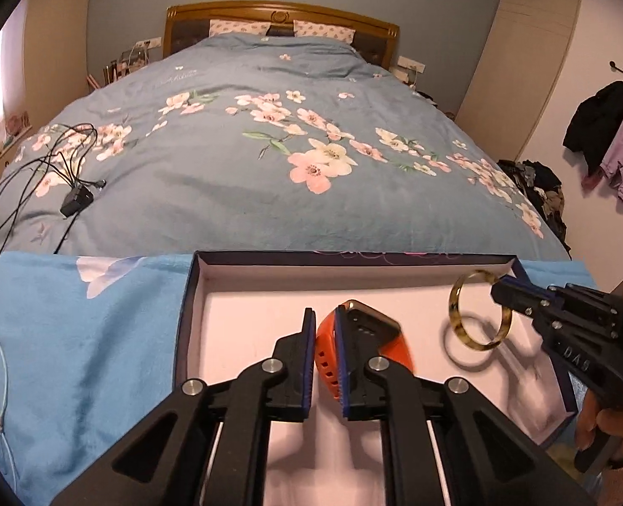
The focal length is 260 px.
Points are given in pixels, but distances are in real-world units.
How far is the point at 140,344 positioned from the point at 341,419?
0.13 m

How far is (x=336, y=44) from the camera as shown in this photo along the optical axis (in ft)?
4.17

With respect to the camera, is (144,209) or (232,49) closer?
(144,209)

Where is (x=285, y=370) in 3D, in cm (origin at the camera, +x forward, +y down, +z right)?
(7.3, 3.5, -0.8)

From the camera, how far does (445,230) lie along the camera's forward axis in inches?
15.18

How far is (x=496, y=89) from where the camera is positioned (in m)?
1.39

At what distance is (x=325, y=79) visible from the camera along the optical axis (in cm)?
99.0

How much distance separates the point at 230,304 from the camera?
6.58 inches

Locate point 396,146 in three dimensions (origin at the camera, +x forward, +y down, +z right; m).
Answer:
(0.633, -0.289, 0.227)

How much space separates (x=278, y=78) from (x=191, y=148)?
1.920 feet

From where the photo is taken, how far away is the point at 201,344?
14.7cm

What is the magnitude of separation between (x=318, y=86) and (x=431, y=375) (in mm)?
1011

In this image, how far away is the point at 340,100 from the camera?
772 mm

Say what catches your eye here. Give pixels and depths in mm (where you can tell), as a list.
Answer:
- bangle [480, 313]
- tray [404, 306]: 188 mm
- bright blue blanket [89, 334]
- orange smartwatch [398, 352]

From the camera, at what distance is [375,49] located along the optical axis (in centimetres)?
145.8

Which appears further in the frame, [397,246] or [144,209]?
[397,246]

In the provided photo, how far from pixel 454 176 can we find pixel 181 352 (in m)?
0.66
